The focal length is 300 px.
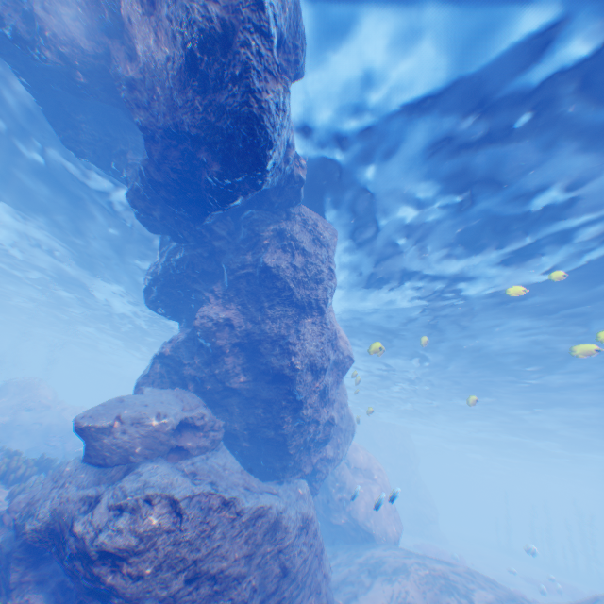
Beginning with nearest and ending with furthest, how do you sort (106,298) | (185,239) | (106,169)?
(185,239) → (106,169) → (106,298)

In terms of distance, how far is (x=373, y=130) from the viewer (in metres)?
8.48

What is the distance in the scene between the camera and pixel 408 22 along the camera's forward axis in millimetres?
6355

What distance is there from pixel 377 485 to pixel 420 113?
62.6 feet

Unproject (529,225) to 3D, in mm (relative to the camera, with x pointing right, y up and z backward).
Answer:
(7559, 2551, -10016)

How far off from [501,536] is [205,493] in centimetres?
9443

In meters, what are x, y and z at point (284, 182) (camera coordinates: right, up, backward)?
(-0.53, 3.65, -9.23)

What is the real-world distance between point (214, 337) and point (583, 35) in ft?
37.4

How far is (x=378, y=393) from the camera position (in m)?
32.8

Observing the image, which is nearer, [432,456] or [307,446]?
[307,446]

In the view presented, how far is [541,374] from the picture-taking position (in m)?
19.7

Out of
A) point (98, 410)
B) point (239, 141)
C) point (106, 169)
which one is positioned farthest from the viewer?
point (106, 169)

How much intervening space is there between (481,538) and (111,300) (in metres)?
68.7

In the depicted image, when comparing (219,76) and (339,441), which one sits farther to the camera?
(339,441)

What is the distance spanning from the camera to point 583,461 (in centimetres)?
3950

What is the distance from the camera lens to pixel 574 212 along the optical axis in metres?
9.28

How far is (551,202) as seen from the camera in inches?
360

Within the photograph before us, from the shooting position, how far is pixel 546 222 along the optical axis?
385 inches

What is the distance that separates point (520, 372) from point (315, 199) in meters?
18.7

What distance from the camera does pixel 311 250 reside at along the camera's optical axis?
34.2 feet

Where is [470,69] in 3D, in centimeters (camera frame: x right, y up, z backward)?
(380, 524, -680)

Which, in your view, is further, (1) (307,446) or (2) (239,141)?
(1) (307,446)

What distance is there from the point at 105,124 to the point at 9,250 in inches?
746
